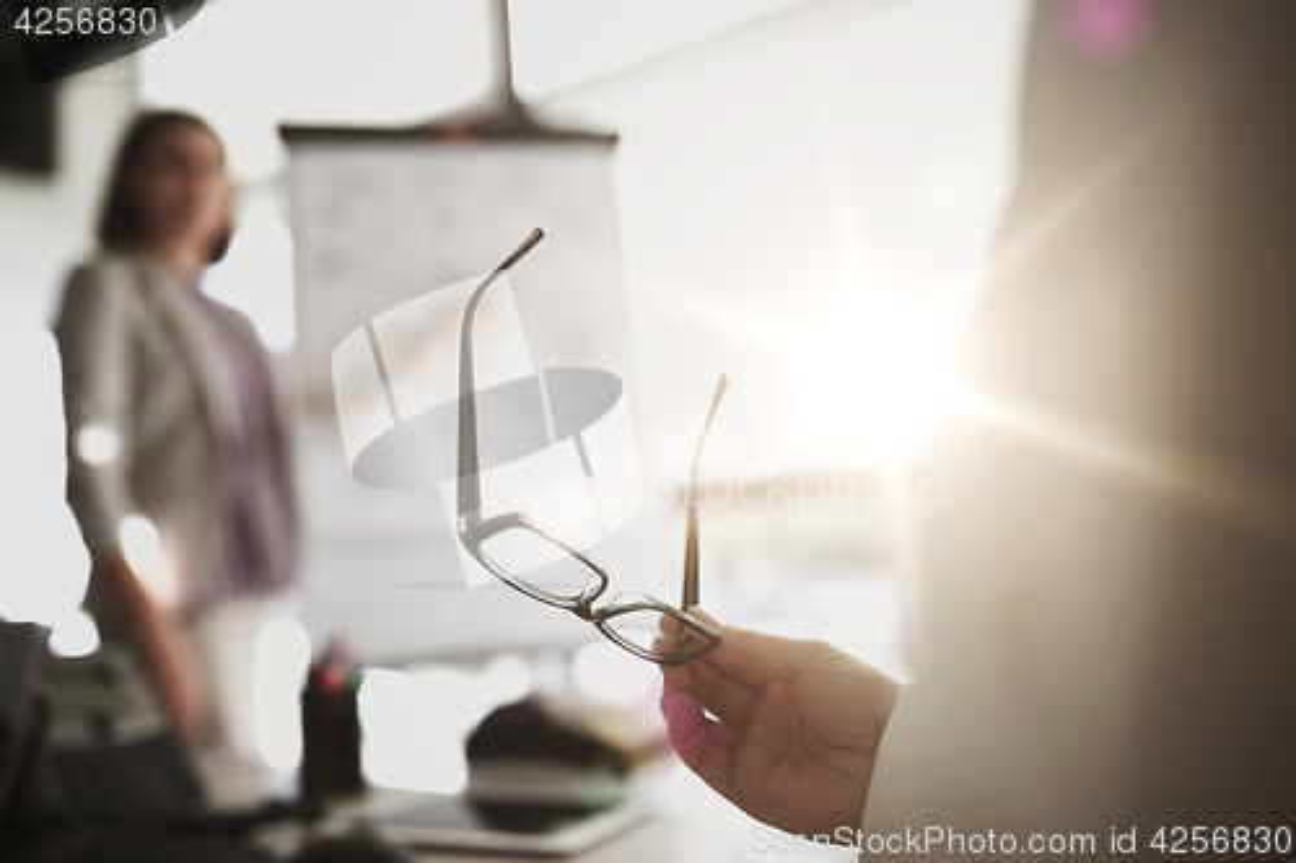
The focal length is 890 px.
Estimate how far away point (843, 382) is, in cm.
87.1
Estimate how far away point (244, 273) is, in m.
1.390
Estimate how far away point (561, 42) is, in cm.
101.4
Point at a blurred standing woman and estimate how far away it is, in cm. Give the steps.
Pixel: (174, 428)
Opposite edges: (149, 117), (200, 734)
Size in pixels = √((200 − 149)² + (734 − 117)²) = 619 px
Physical size ≈ 91.1 cm
Distance from the camera = focal length × physical size / size in pixels = 890 × 91.1 / 619 = 131.0 cm
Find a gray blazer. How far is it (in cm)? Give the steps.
Pixel: (149, 415)
Opposite edges: (115, 255), (190, 610)
Size in pixels = √((190 − 115)² + (610 − 255)²) = 363 px
Physical size ≈ 51.2 cm
Distance from the camera = focal length × physical size / size in pixels = 890 × 51.2 / 363 = 125.5 cm
